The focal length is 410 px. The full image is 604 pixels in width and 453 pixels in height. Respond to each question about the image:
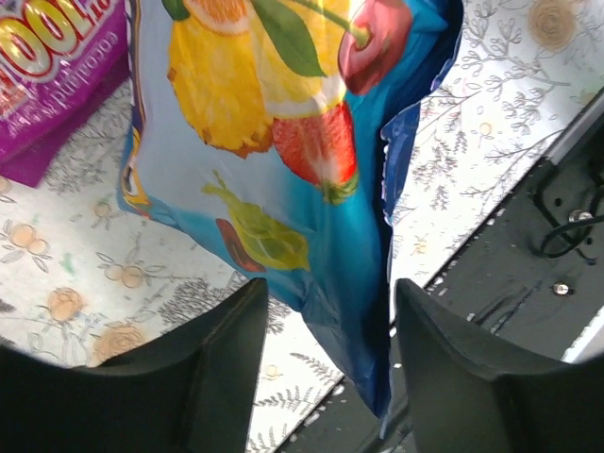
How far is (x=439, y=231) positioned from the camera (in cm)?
27.3

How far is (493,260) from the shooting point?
278mm

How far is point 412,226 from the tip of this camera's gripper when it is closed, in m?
0.14

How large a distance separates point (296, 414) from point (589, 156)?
277 mm

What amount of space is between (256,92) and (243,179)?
29 mm

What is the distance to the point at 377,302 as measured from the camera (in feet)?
0.38

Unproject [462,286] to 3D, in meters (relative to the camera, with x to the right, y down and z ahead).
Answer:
(0.113, 0.042, 0.276)

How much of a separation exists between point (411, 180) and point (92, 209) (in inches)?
7.70

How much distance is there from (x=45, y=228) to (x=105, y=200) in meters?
0.04

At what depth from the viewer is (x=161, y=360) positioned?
0.07 metres

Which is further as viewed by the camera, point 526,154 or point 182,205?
point 526,154

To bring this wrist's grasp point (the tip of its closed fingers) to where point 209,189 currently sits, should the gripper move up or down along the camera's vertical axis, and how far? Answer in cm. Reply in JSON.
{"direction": "up", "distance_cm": 3.2}

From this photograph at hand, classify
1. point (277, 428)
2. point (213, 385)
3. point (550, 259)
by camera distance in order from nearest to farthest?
point (213, 385) → point (277, 428) → point (550, 259)

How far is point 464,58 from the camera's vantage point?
272mm

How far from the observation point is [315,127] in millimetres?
94

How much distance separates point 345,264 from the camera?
0.359ft

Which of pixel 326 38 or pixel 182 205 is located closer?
pixel 326 38

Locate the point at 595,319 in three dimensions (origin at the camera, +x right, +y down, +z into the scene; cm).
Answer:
(22.6, 7.2, 29.0)

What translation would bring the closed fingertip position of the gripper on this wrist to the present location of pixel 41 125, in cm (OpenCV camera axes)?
(-13.1, -6.7, 4.8)

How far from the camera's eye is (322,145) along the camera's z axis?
0.10 metres

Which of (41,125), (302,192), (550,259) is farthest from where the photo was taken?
(550,259)

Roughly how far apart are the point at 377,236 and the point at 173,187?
3.06 inches

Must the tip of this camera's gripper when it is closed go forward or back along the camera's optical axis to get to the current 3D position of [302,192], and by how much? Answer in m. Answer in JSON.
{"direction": "back", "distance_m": 0.041}

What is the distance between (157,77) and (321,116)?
0.198ft

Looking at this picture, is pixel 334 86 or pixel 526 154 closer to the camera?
pixel 334 86

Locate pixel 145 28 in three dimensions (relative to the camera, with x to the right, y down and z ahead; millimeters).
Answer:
(-44, -57, 120)

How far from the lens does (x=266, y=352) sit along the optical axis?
0.26 meters
